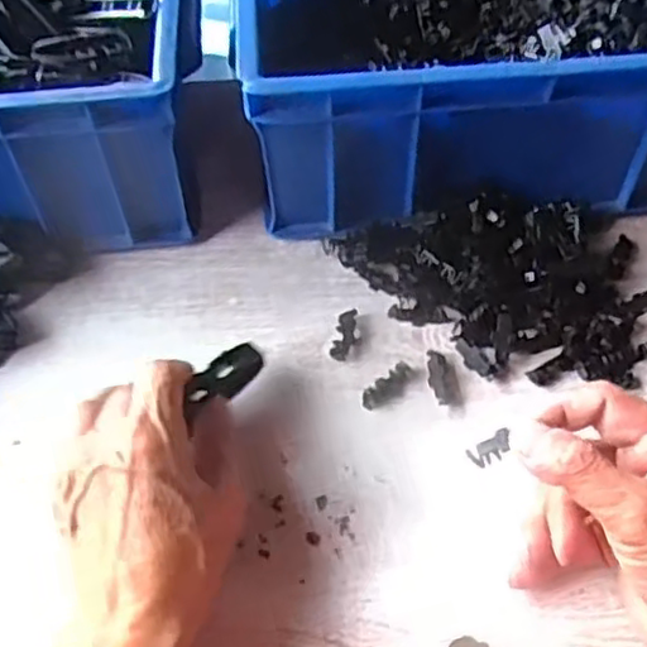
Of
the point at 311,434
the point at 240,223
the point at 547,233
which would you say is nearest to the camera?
the point at 311,434

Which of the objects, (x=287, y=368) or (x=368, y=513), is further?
(x=287, y=368)

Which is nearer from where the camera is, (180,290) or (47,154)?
(47,154)

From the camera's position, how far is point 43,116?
1.409ft

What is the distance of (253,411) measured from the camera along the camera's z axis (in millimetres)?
457

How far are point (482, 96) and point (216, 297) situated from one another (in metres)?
0.200

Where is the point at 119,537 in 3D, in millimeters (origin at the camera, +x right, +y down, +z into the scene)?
(-88, 93, 348)

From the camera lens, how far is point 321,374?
1.540ft

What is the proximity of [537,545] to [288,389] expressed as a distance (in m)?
0.165

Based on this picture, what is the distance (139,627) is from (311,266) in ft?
0.844

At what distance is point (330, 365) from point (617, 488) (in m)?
0.195

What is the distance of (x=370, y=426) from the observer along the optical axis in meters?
0.448

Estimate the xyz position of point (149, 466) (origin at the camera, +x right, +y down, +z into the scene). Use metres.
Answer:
(-0.076, 0.063, 0.352)

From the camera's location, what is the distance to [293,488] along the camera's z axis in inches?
16.80

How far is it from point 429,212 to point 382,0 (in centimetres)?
19.4

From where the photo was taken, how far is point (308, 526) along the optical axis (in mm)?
414

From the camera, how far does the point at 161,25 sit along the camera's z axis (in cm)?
46.0

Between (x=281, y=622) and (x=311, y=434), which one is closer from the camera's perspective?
(x=281, y=622)

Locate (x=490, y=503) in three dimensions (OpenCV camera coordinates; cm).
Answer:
(8.8, 9.4, 41.7)

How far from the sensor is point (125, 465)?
0.354 m

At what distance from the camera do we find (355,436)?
44.4 centimetres

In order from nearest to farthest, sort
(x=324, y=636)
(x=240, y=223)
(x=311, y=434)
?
(x=324, y=636), (x=311, y=434), (x=240, y=223)
